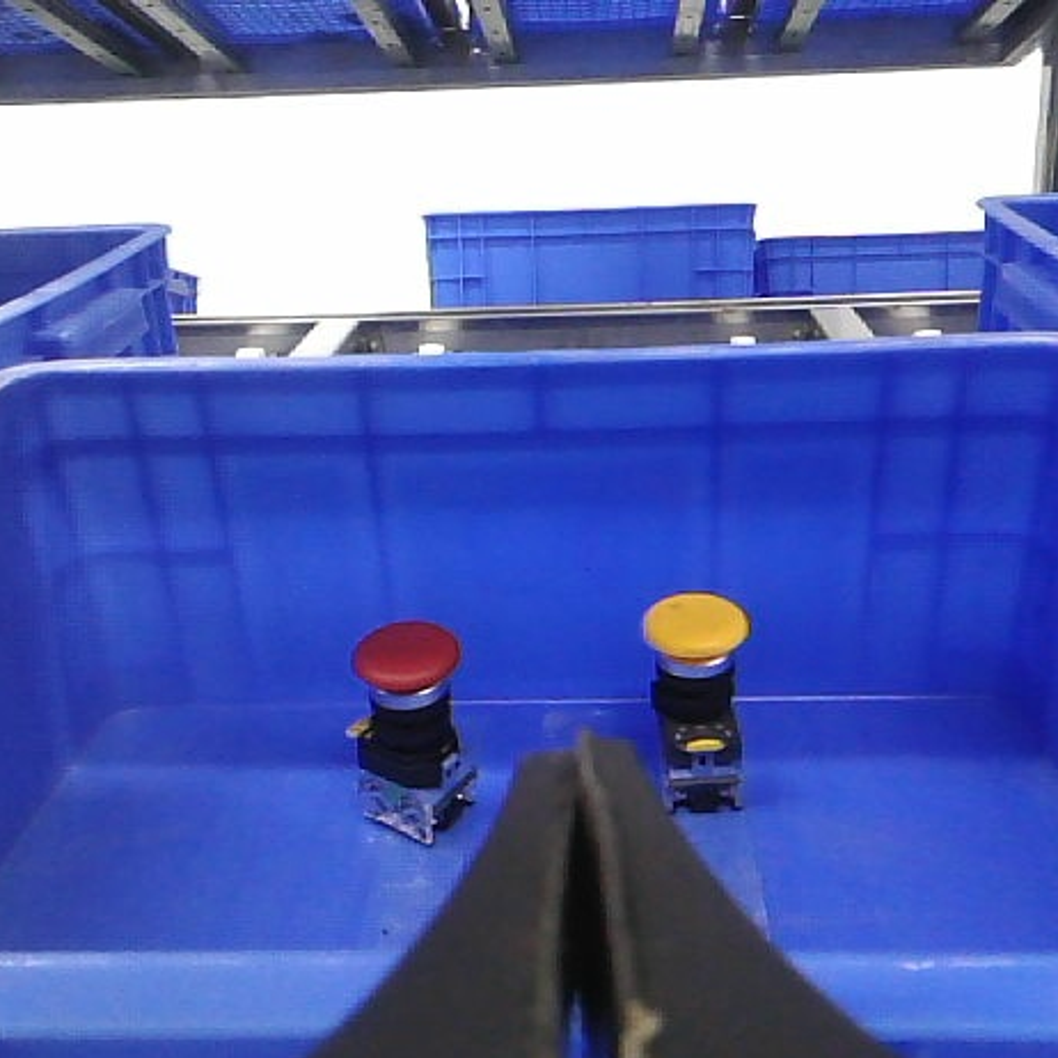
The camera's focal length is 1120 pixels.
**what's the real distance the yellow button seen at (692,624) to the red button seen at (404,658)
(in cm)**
Roughly 10.2 cm

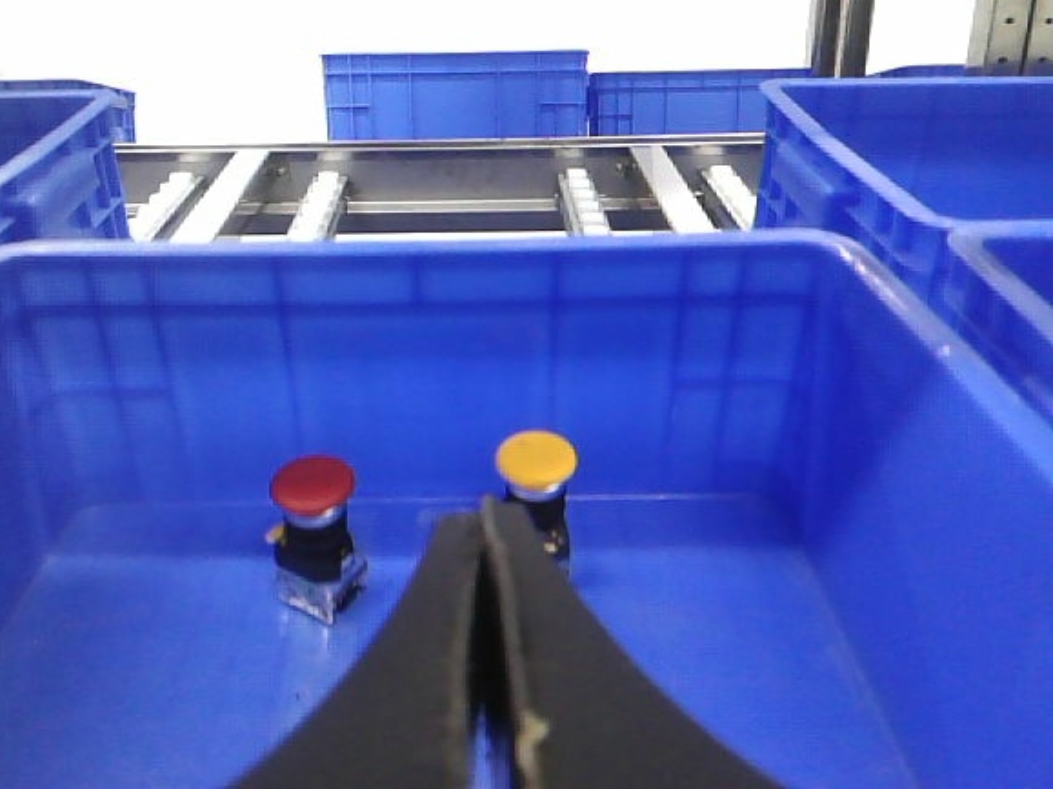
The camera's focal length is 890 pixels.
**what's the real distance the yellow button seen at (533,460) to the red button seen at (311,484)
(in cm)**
Roughly 10.1 cm

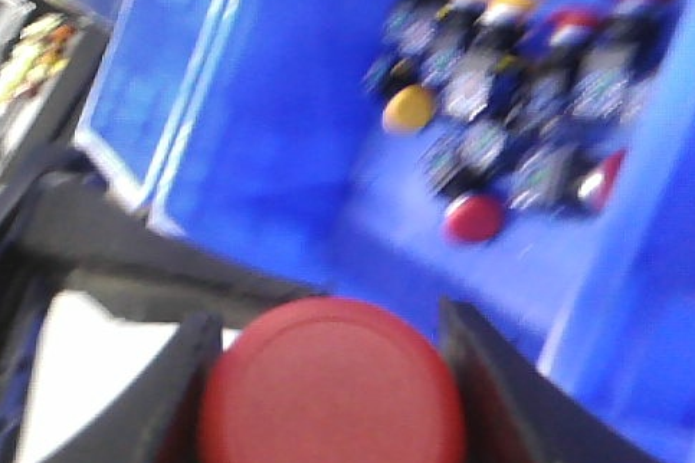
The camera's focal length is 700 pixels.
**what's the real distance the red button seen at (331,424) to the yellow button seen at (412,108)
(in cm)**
Roughly 47.3 cm

